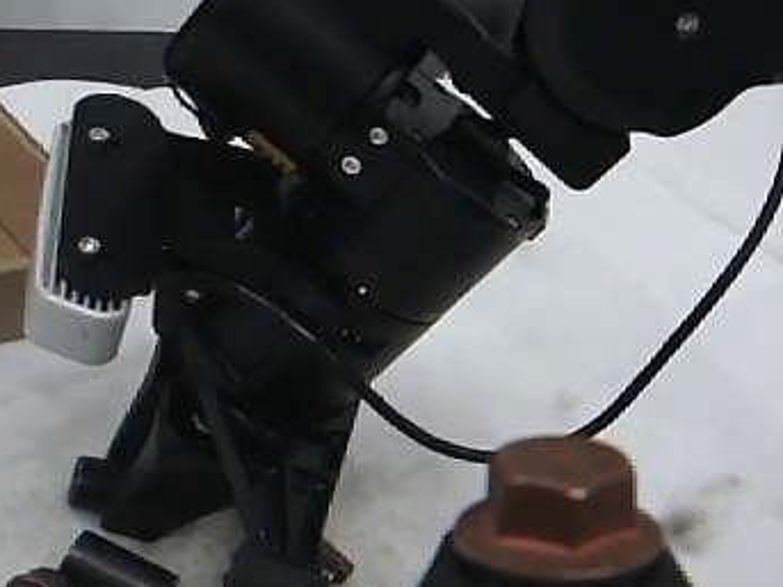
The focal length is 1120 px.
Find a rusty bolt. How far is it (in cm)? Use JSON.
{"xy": [558, 503], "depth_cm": 10.3}
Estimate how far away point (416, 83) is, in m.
0.30
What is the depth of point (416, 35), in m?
0.29
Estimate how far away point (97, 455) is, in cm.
41.3
